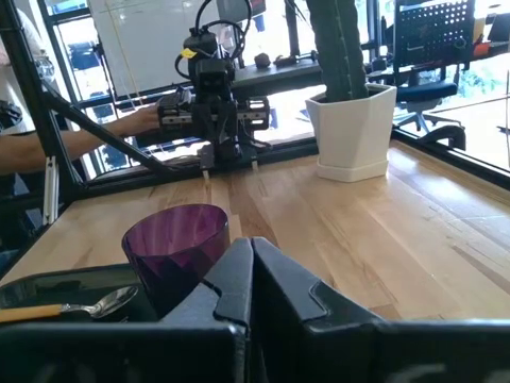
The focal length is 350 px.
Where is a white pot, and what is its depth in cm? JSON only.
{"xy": [353, 122], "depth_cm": 53.6}
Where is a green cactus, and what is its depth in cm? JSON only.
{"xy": [340, 59], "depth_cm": 55.2}
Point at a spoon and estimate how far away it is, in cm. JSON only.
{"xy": [116, 299], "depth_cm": 39.7}
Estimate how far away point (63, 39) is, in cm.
334.0
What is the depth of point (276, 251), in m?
0.092
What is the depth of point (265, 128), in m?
0.597
